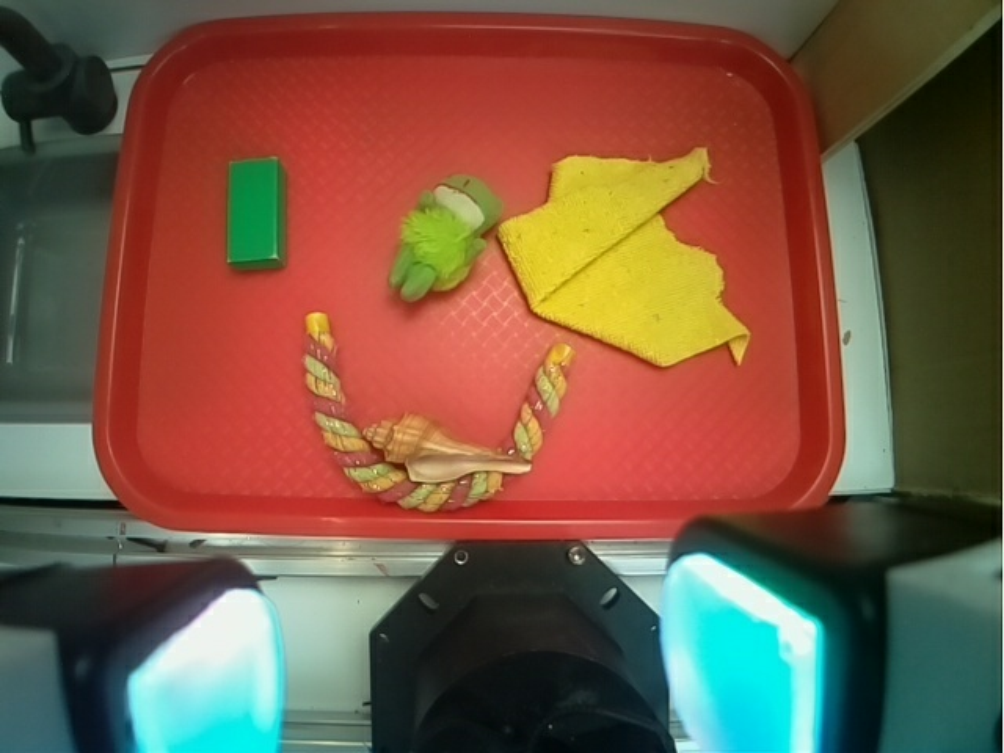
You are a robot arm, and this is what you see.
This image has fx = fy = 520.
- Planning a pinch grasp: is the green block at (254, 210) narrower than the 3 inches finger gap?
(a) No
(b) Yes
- b
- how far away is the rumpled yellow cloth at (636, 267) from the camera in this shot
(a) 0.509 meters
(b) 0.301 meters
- b
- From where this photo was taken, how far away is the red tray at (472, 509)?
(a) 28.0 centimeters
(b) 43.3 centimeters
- a
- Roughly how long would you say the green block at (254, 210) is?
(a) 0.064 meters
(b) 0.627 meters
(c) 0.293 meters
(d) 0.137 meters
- a
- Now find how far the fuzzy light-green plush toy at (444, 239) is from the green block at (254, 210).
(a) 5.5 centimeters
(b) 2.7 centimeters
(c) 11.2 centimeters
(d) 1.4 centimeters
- c
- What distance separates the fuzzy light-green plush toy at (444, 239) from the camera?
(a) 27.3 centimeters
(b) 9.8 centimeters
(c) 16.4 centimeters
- a
